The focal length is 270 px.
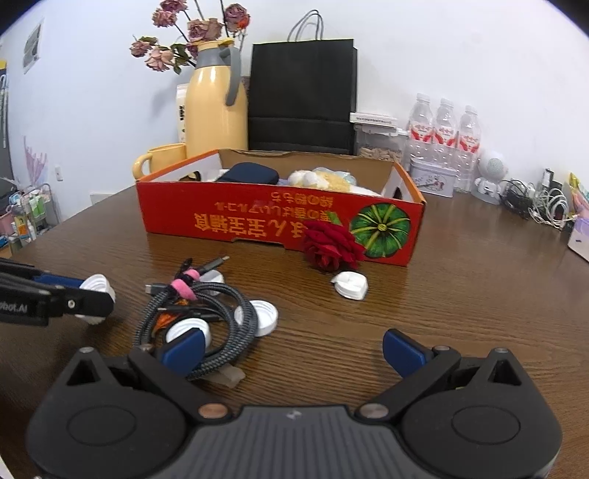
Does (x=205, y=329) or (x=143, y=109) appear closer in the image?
(x=205, y=329)

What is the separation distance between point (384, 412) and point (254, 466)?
0.107ft

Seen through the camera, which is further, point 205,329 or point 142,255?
point 142,255

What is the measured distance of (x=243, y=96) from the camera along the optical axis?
0.490 metres

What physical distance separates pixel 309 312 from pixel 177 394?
6.08 inches

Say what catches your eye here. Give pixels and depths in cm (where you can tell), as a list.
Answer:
- red box (257, 220): 27.6 cm
- coiled braided cable (223, 313)

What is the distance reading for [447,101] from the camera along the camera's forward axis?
49.5cm

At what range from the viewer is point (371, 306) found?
217mm

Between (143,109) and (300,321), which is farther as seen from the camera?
(143,109)

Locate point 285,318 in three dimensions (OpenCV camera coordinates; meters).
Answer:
(-0.007, 0.039, 0.203)

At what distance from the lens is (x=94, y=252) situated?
0.922 feet

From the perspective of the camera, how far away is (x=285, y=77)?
523mm

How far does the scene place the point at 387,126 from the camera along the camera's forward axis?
477 mm

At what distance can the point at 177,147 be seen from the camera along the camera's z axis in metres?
0.526

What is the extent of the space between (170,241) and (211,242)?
0.054 metres

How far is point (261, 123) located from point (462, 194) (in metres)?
0.519

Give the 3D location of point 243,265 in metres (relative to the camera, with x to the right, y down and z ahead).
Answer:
(-0.050, -0.001, 0.263)

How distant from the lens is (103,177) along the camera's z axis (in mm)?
982
